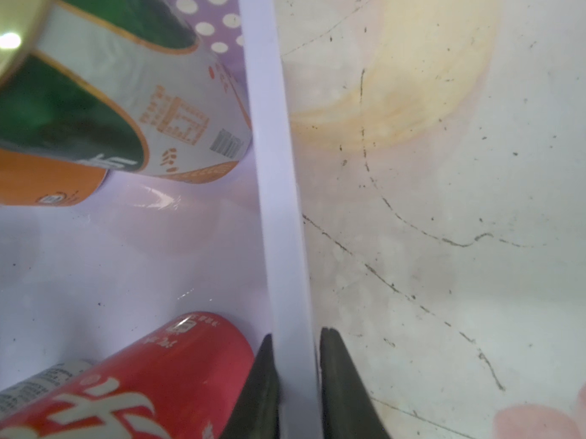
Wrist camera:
How far to the side of the end effector does the gold-topped can at 43,45 lie?
Answer:
Left: 5.7 centimeters
How far to the side of the end effector does the red can at 159,395 lie?
Answer:
Left: 5.1 centimeters
How far must I push the gripper forward so the fingertips line up with the gold-topped can at 43,45?
Answer:
0.5 centimeters
